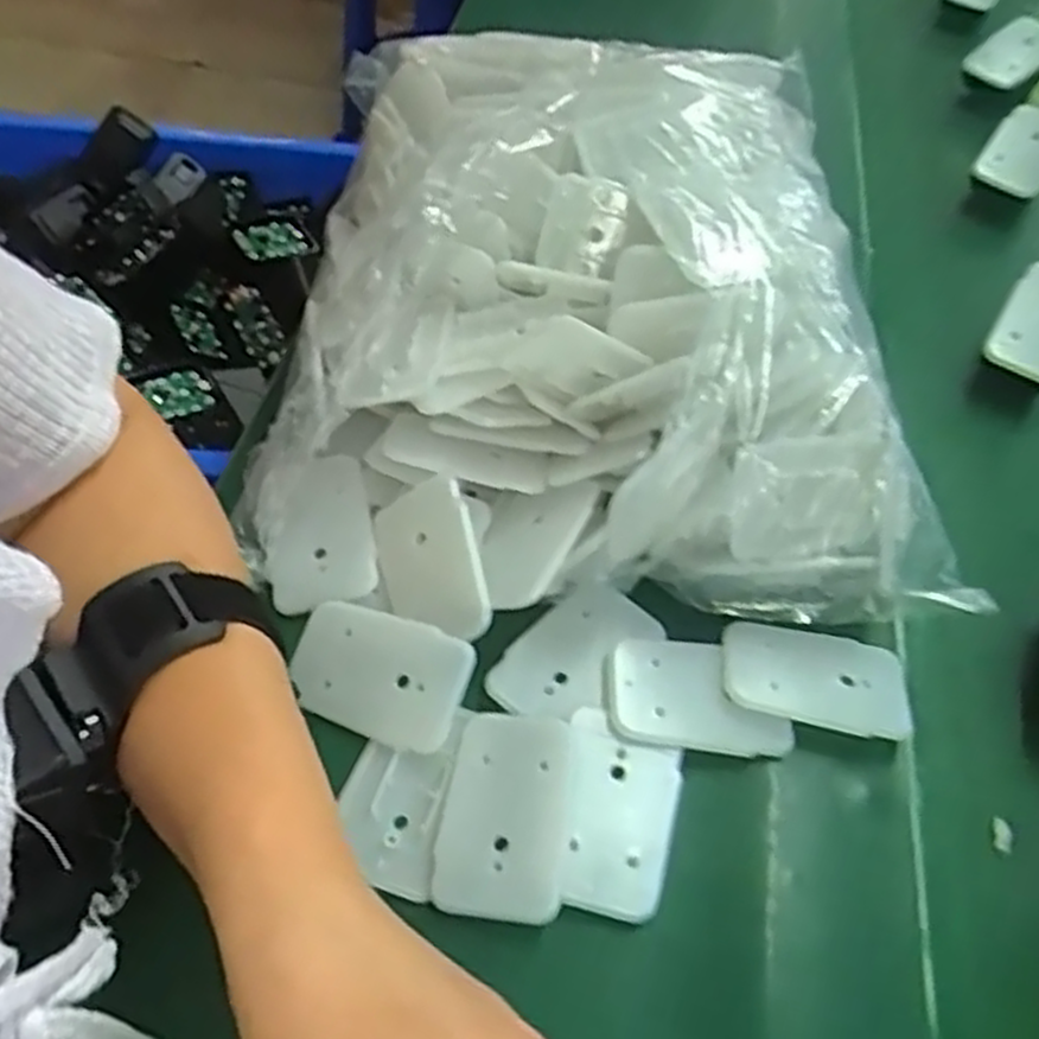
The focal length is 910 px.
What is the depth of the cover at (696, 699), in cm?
33.8
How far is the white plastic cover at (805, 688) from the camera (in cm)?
34.2
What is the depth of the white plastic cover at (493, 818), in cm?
31.0
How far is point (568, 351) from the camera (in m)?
0.343
